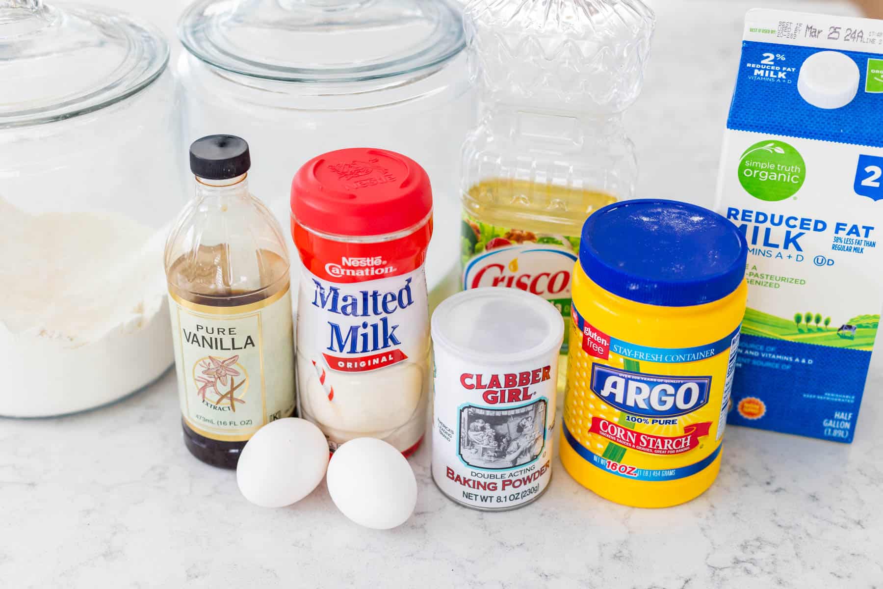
**What is the depth value of the corn starch container at [653, 351] (centimeters)?**
The z-distance from the camera to the corn starch container at [653, 351] is 80.6 centimeters.

**How distant is the spot at [692, 275] from the red plastic lid at [360, 193] (centimeters)?**
The direct distance between the red plastic lid at [360, 193] and the spot at [692, 275] works out to 18.1 centimeters.

**depth of the baking powder can
Give it in centimeters.**
Seen from the camera, the baking powder can lies at a depth of 82.0 centimeters.

**How far off is the blue plastic lid at [662, 252] from whoever took this picture (centimeters)?**
From the lens, the blue plastic lid at [662, 252] is about 81.6 centimeters away.

**Give the depth of the vanilla extract bottle at [229, 307] relative to the camera. Give it in centimeters.**
The image puts the vanilla extract bottle at [229, 307] at a depth of 83.0 centimeters.

**Which of these is closer to the viewer: the spot at [113, 263] or the red plastic lid at [360, 193]?**
When the spot at [113, 263] and the red plastic lid at [360, 193] are compared by distance to the camera, the closer is the red plastic lid at [360, 193].

**Give me the range from the camera to the malted milk container at [363, 294]. Give it in centimeters.**
Seen from the camera, the malted milk container at [363, 294] lies at a depth of 82.2 centimeters.

**How far is the spot at [692, 275] from me, looking through this camera (centimeters)?**
The depth of the spot at [692, 275] is 79.6 centimeters.

